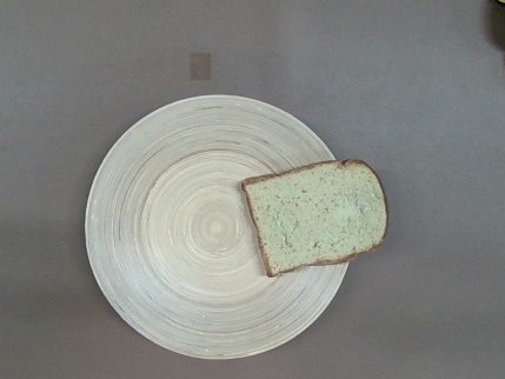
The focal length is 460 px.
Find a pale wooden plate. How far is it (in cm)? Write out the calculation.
Pixel: (165, 238)
Opposite edges: (193, 98), (232, 358)
Span in pixels = √((232 − 193)² + (358 − 98)²) = 263 px
Real span ≈ 29.7 cm
Depth = focal length × real span / span in pixels = 460 × 29.7 / 263 = 51.9 cm
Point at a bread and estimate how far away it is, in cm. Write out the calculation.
Pixel: (318, 217)
Opposite edges: (255, 229), (385, 200)
Span in pixels = √((385 − 255)² + (229 − 200)²) = 133 px
Real span ≈ 13.9 cm
Depth = focal length × real span / span in pixels = 460 × 13.9 / 133 = 48.1 cm
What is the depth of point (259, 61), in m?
0.521
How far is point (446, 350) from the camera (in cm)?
56.6
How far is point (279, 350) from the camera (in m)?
0.575
